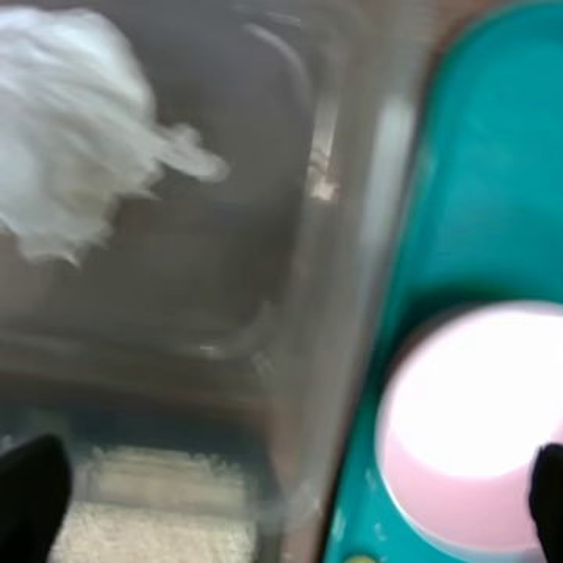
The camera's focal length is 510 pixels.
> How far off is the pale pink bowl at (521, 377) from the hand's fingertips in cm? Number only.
19.5
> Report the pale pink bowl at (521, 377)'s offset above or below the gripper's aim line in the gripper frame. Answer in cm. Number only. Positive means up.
-8.3
